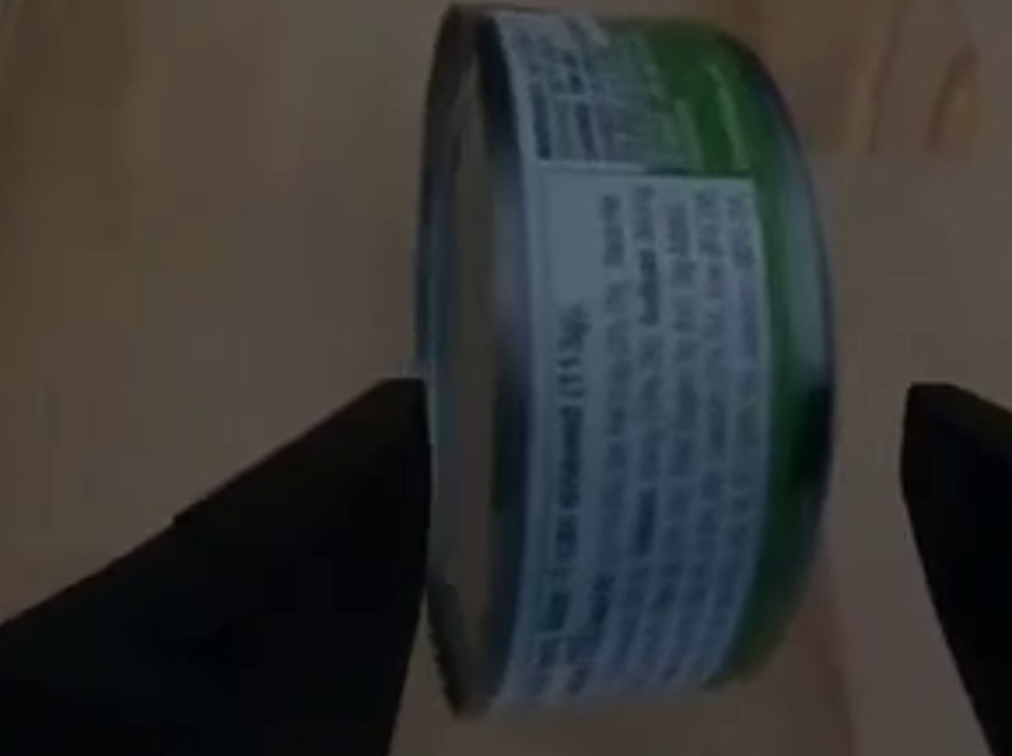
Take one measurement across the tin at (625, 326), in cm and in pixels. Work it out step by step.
Actual size ≈ 7.1 cm
Edges: (625, 19), (625, 694)
Size in pixels = 694 - 19 = 675 px
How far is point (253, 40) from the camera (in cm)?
20.6
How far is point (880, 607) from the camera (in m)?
0.18
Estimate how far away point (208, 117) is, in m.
0.20
